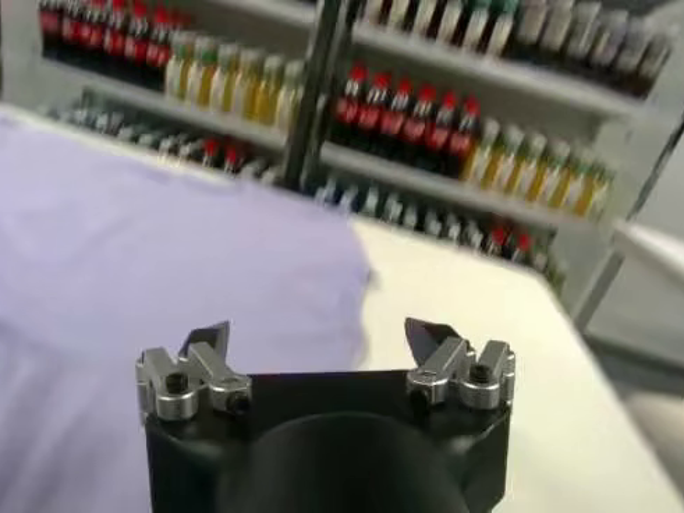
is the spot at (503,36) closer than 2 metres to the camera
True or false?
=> true
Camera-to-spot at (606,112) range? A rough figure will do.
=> 1.4 metres
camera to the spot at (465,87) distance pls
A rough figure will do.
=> 1.4 metres
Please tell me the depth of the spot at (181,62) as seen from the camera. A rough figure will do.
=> 1.4 metres
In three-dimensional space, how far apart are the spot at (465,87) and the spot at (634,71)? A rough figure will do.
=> 0.5 metres
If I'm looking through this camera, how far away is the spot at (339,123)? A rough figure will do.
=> 1.4 metres
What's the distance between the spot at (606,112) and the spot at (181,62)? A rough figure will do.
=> 1.3 metres
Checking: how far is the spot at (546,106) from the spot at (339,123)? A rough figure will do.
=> 0.6 metres
